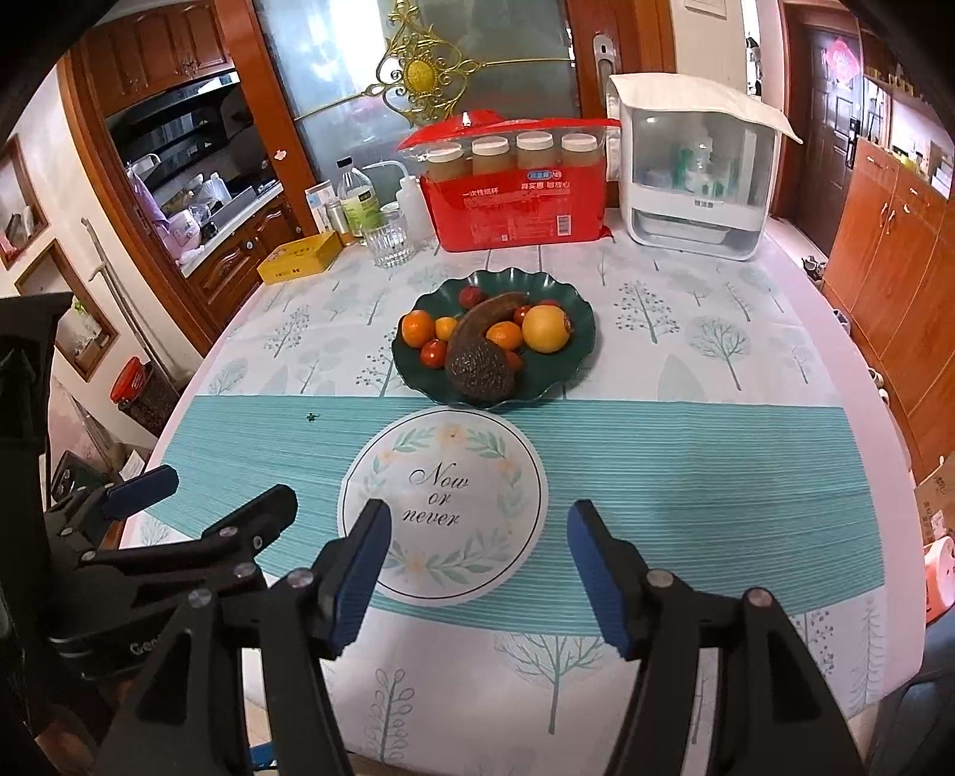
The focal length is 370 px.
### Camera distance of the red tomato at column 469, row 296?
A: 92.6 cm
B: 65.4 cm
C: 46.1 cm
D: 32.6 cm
C

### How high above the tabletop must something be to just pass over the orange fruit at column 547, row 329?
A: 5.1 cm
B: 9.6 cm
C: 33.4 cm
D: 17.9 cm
A

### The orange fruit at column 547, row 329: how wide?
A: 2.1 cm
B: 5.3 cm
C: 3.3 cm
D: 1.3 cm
B

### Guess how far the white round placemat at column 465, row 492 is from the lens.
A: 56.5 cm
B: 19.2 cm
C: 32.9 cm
C

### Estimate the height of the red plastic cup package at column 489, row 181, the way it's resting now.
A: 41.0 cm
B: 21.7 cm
B

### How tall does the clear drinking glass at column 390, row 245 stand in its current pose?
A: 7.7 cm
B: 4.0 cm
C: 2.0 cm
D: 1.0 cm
A

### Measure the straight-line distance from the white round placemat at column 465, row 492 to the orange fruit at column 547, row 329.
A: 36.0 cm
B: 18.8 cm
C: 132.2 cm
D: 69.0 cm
B

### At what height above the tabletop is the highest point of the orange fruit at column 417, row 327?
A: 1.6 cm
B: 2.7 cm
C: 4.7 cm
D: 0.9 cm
C

